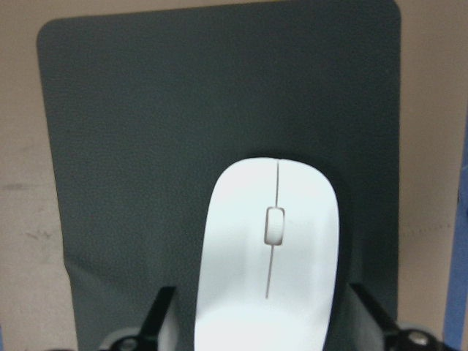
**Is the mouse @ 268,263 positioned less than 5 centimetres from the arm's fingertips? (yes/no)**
Yes

